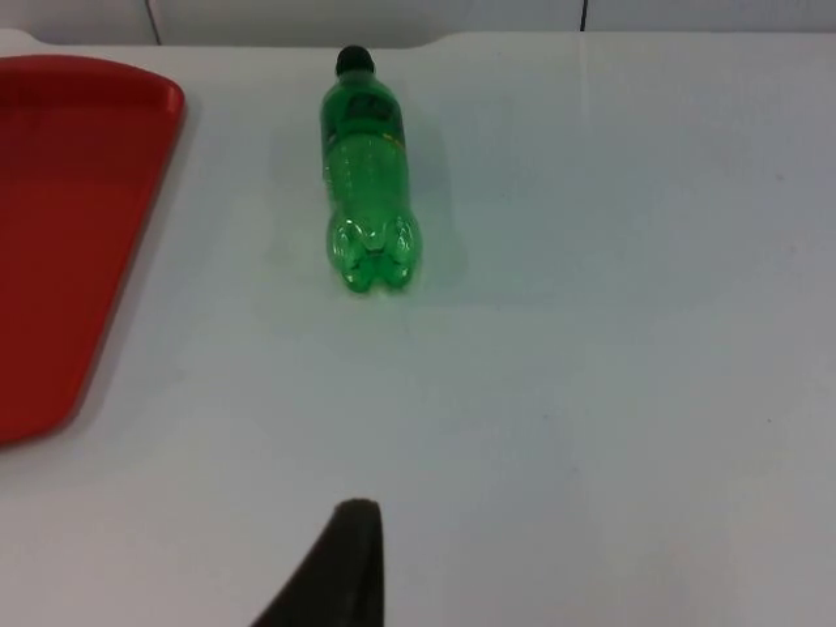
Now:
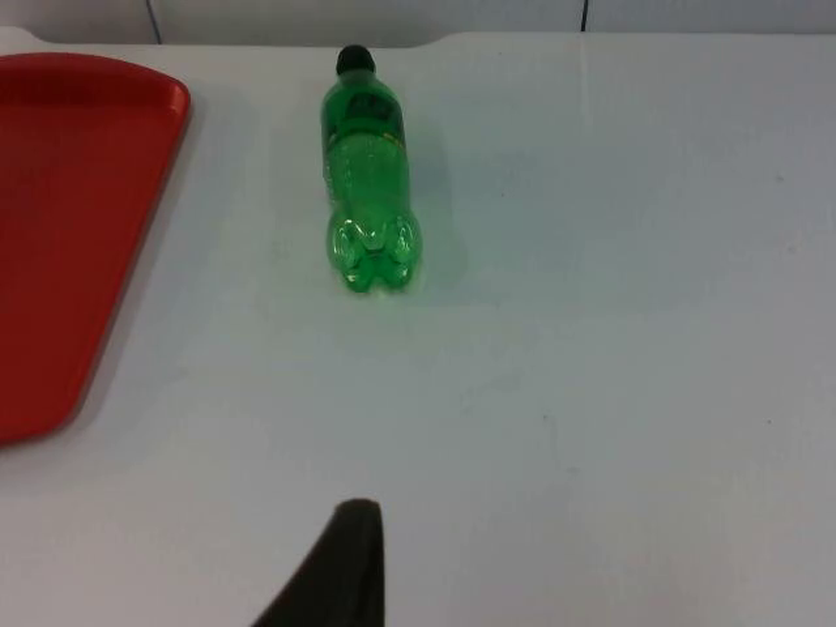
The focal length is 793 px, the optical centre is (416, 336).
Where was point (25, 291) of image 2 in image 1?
[24, 293]
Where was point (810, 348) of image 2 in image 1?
[811, 347]
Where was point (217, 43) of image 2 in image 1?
[216, 44]
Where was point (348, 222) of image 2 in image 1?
[347, 223]
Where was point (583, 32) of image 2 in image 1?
[582, 31]
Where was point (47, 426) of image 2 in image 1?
[47, 428]
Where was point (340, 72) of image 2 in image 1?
[339, 73]
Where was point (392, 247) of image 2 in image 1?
[392, 247]
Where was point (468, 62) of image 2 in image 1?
[467, 62]
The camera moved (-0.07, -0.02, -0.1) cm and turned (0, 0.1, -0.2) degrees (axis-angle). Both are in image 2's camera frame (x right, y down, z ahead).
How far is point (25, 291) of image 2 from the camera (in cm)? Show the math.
In image 1: (24, 293)
Lens distortion: small
Without the rotation = (24, 293) rotated by (0, -0.1, 0.2) degrees = (22, 292)
Shift in x = 22 − 25 = -3 px, too small to triangulate
Depth ≈ 53.4 cm
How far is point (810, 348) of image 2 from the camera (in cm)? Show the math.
In image 1: (811, 347)
Lens distortion: small
Without the rotation = (811, 347) rotated by (0, -0.1, 0.2) degrees = (809, 348)
Shift in x = 809 − 810 = -1 px, too small to triangulate
Depth ≈ 48.3 cm
